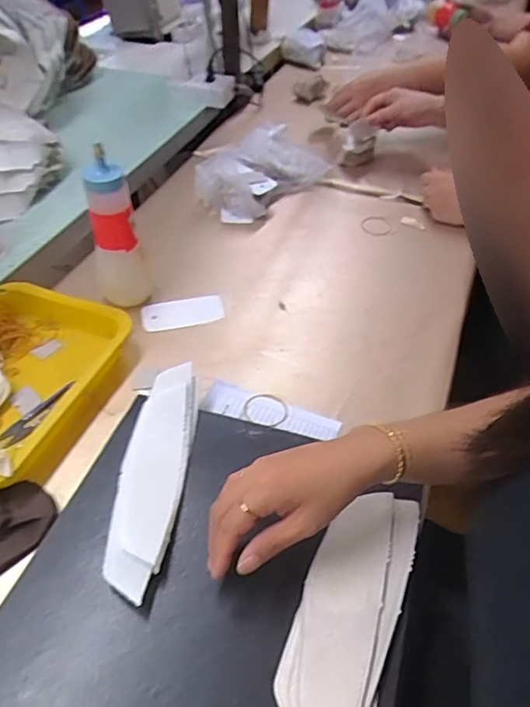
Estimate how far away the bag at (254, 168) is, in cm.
90.3
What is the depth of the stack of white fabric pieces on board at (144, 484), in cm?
48.9
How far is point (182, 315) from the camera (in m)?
0.688
